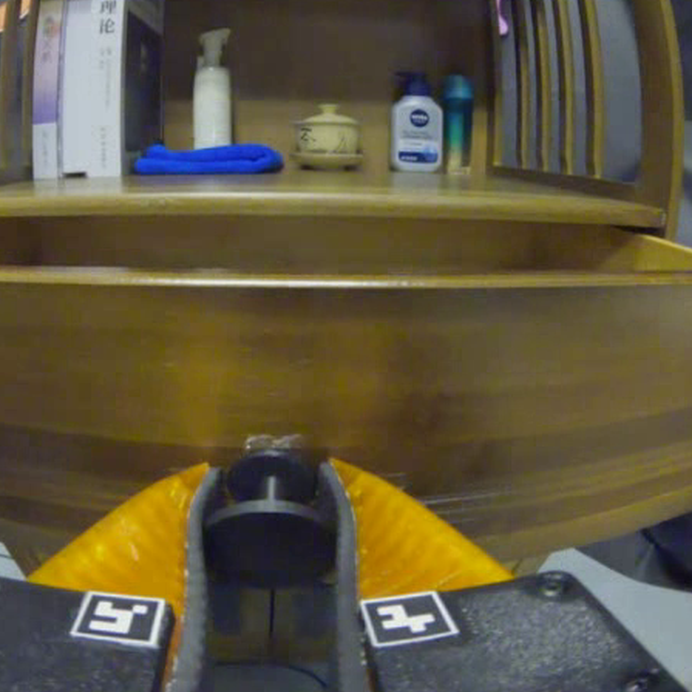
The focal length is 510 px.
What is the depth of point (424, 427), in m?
0.150
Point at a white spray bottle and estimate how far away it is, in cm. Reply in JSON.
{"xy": [213, 91], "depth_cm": 54.5}
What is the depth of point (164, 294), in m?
0.139
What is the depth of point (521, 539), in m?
0.167
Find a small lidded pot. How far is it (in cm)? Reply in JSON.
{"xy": [328, 136], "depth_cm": 52.8}
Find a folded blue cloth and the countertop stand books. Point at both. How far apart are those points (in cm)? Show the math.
Folded blue cloth: at (209, 159), depth ≈ 47.4 cm
Countertop stand books: at (93, 74), depth ≈ 43.3 cm
Difference in the image plane ≈ 14.8 cm
Depth difference = 47.4 − 43.3 = 4.1 cm
Total distance = √(difference in the image plane² + depth difference²) = √(14.8² + 4.1²) = 15.4 cm
